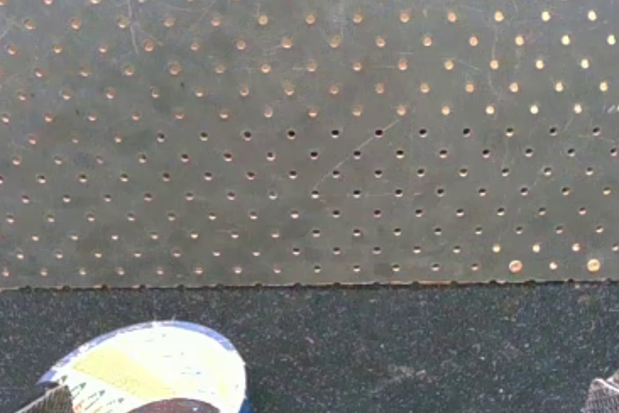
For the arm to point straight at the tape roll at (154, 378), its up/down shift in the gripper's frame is 4.9 in down.
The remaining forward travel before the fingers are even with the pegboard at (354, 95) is 9.3 in.
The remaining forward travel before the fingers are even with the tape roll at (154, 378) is 5.0 in.
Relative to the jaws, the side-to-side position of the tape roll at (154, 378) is 3.5 in to the left.
